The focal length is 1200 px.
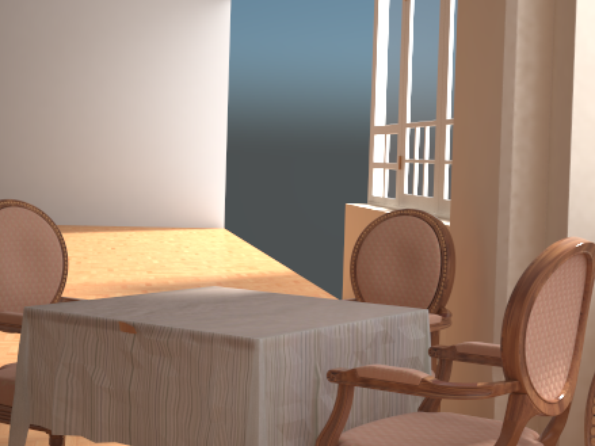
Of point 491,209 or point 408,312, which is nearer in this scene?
point 408,312

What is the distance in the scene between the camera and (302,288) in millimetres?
10126

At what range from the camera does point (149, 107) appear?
17.8 meters

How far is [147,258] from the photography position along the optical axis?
12579 millimetres

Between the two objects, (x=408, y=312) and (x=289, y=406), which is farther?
(x=408, y=312)

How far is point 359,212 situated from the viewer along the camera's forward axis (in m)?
7.49

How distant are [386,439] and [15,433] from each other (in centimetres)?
100

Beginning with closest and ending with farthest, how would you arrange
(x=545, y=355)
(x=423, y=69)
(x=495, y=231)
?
1. (x=545, y=355)
2. (x=495, y=231)
3. (x=423, y=69)

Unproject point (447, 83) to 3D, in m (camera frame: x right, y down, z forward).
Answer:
(0.78, -0.72, 6.16)

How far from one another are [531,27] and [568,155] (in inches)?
17.3

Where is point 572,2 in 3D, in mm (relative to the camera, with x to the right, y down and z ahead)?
(837, -672, 3608)

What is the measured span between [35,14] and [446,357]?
1531 centimetres

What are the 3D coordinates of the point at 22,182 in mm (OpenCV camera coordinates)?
(-3974, -593, 17609)

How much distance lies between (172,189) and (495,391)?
15.6 meters

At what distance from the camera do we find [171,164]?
17945 mm

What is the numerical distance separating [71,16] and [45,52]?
0.63 metres

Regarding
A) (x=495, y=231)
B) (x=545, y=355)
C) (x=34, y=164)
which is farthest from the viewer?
(x=34, y=164)

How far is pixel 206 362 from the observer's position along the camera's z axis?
9.24 ft

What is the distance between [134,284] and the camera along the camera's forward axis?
1008 cm

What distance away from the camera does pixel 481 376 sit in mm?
3934

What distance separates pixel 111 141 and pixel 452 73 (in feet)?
40.0

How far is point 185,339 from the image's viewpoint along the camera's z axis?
2850 millimetres

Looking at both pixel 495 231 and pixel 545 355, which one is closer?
pixel 545 355
